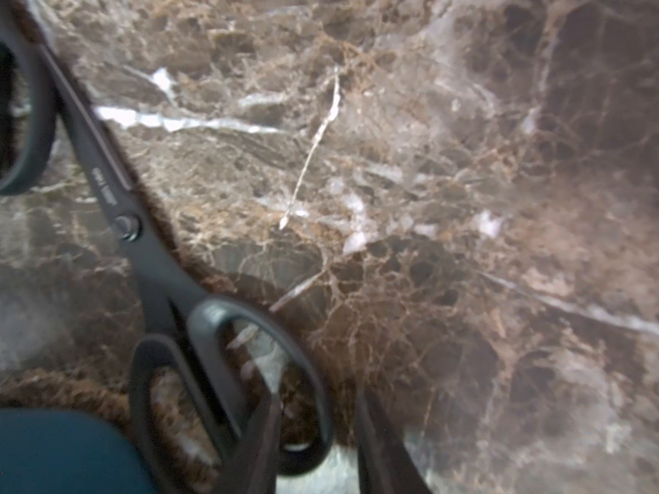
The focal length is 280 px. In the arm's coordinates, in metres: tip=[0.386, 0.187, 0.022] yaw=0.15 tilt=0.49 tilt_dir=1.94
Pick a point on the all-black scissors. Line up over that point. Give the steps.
All-black scissors: pixel (126, 226)
Where the gripper would land: (314, 408)
Error right in the image ≈ -0.069 m
Error up in the image ≈ 0.059 m
Image right, in the arm's axes = (cos(yaw), sin(yaw)) = (cos(0.15), sin(0.15)) = (0.989, 0.149)
Image up, in the arm's axes = (-sin(yaw), cos(yaw)) = (-0.149, 0.989)
Move = error right * image right + error up * image up = -0.069 * (0.989, 0.149) + 0.059 * (-0.149, 0.989) = (-0.077, 0.048) m
Goal = tip + move = (0.386, 0.187) + (-0.077, 0.048) = (0.309, 0.235) m
Length of the move = sqrt((-0.077)^2 + 0.048^2) = 0.091 m
Lined up to begin with (within 0.02 m)? 0.091 >= 0.02, so no
